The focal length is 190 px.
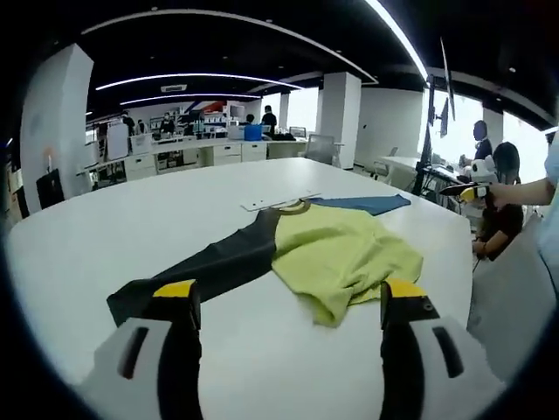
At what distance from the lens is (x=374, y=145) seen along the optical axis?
4.494 m

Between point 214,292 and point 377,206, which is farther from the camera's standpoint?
point 377,206

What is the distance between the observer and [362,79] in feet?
12.376

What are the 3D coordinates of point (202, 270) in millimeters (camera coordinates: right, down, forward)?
(-140, 106, 265)

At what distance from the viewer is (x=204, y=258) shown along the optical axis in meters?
0.299

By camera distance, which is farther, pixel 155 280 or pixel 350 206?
pixel 350 206

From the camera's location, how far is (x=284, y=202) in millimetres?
560

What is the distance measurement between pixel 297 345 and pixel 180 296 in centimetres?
16.8

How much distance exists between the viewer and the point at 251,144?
2356 mm

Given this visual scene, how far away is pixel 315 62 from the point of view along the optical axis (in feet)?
10.814

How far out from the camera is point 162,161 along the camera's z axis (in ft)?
11.546

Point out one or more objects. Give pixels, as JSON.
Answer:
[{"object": "white table", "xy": [105, 236]}]

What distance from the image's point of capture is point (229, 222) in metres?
0.429

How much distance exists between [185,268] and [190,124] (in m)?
5.568

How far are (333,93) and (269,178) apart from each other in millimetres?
4142

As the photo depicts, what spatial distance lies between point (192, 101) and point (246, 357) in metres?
7.156

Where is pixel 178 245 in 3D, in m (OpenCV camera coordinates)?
(-0.225, 0.081, 0.326)
